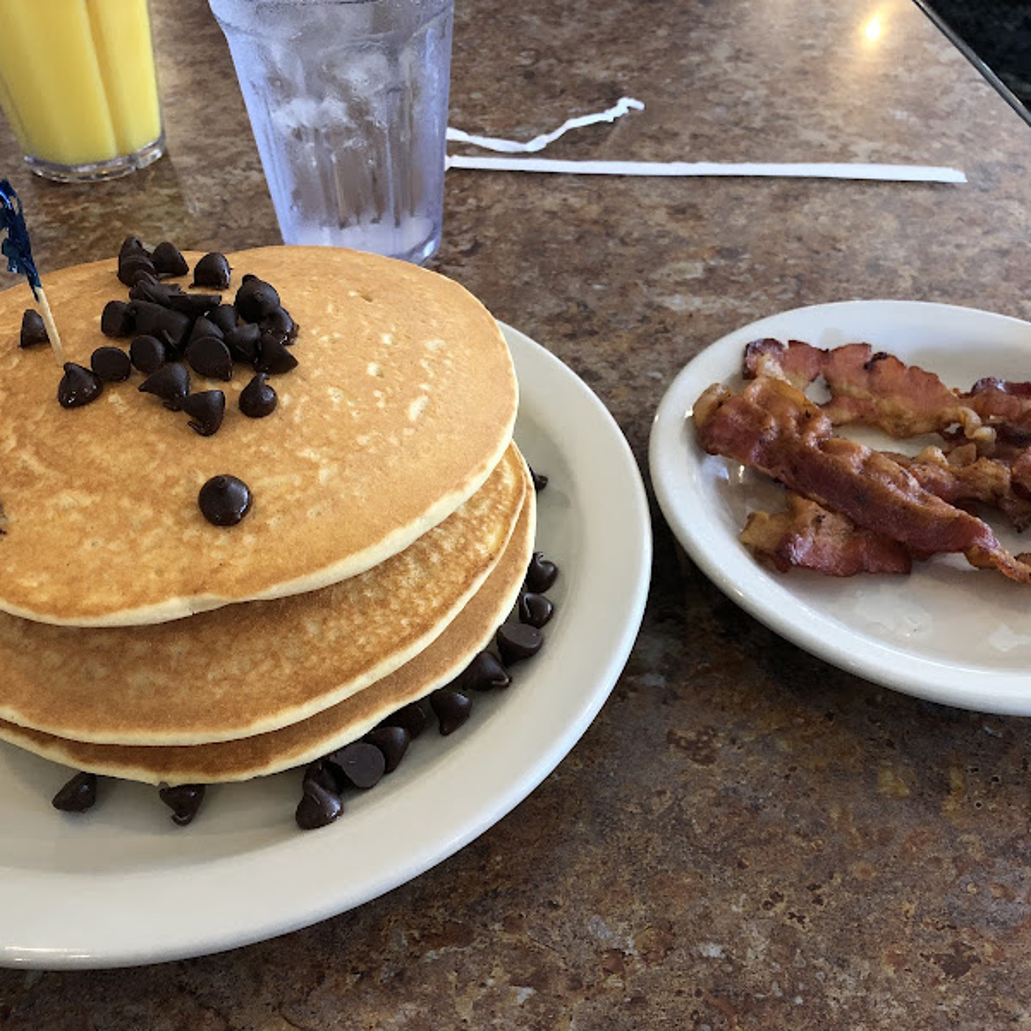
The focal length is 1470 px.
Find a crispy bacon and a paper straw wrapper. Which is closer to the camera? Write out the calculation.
Crispy bacon: at (866, 387), depth ≈ 41.9 cm
Paper straw wrapper: at (667, 169), depth ≈ 54.4 cm
Comparison: 41.9 < 54.4
Answer: crispy bacon
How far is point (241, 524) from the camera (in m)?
0.32
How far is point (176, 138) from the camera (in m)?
0.55
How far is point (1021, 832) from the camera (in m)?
0.33
